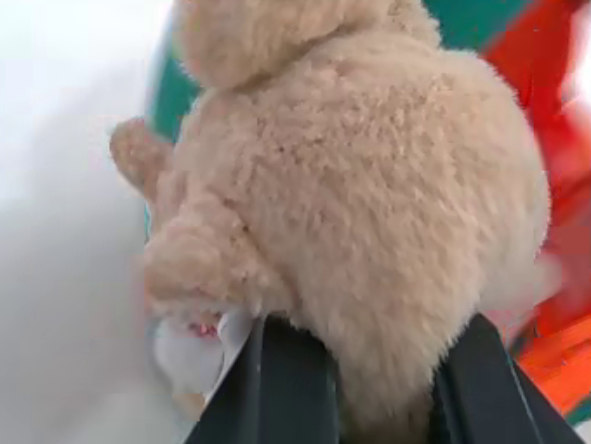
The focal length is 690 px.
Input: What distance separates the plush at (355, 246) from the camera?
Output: 3 in
